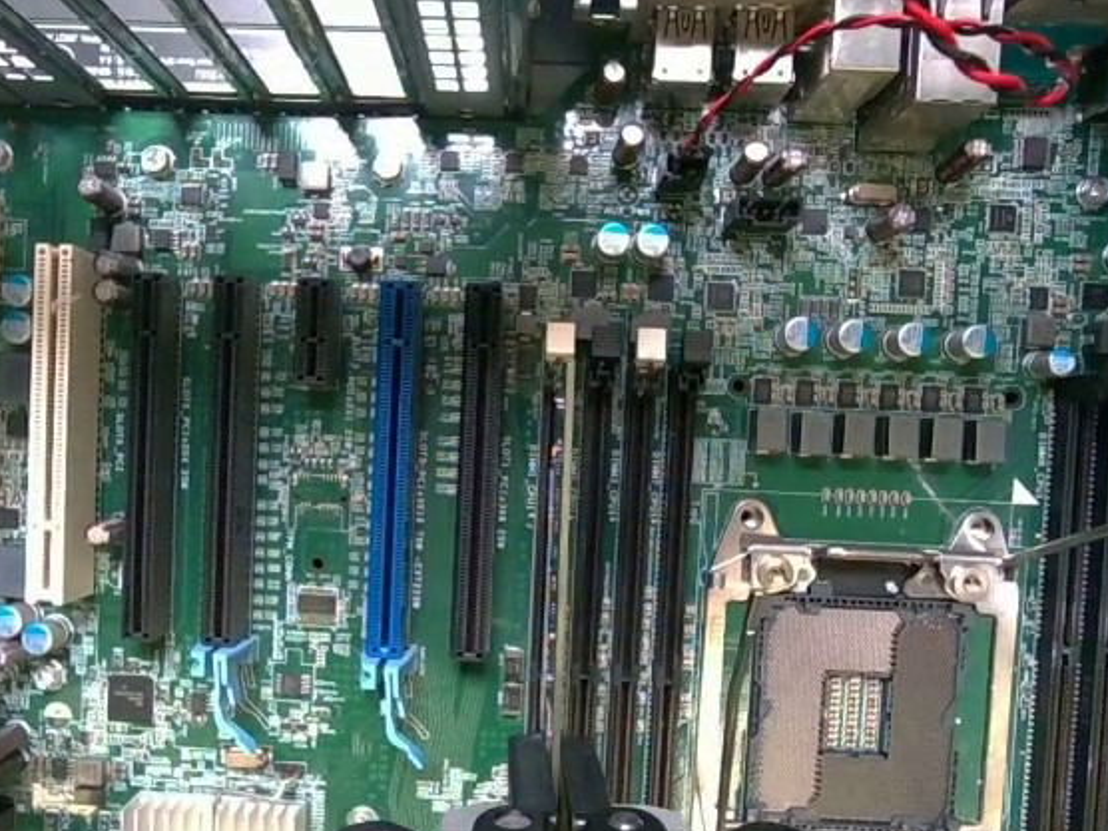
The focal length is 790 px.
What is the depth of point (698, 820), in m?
0.195
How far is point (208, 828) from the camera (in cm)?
19.3
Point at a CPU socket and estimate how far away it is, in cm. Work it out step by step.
Pixel: (853, 680)
Endpoints: (695, 689), (1015, 704)
Apparent span = √((1015 − 695)² + (704 − 689)²) = 320 px
Real span ≈ 7.9 cm
Depth = focal length × real span / apparent span = 790 × 7.9 / 320 = 19.5 cm
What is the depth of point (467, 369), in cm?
18.9
